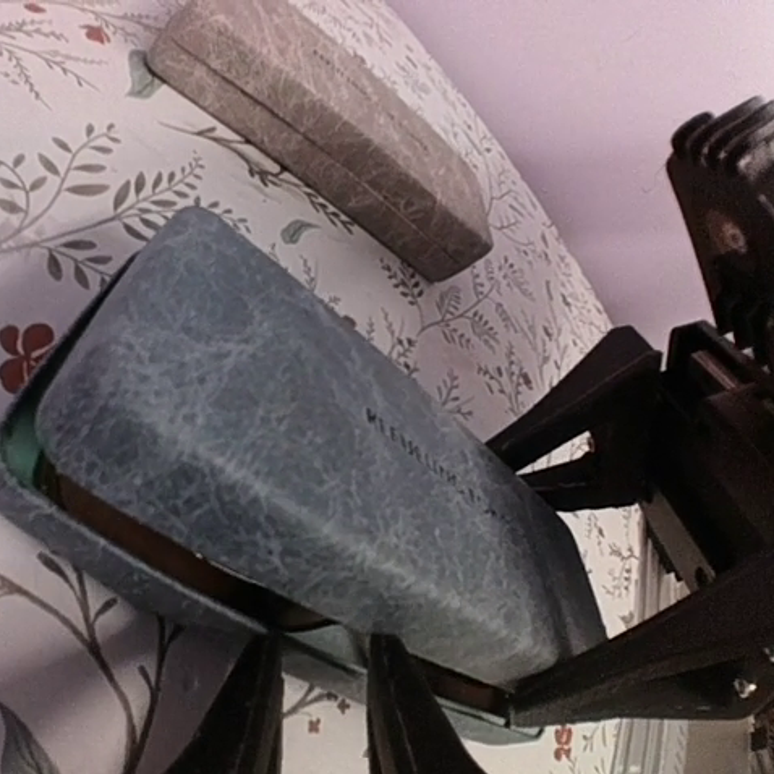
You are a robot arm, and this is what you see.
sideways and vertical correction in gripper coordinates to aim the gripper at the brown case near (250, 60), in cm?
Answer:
Left 2.5 centimeters; up 11.4 centimeters.
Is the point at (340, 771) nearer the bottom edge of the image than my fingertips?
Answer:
Yes.
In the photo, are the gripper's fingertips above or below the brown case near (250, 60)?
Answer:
Below.
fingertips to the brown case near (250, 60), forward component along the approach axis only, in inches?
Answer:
~5.1 inches.
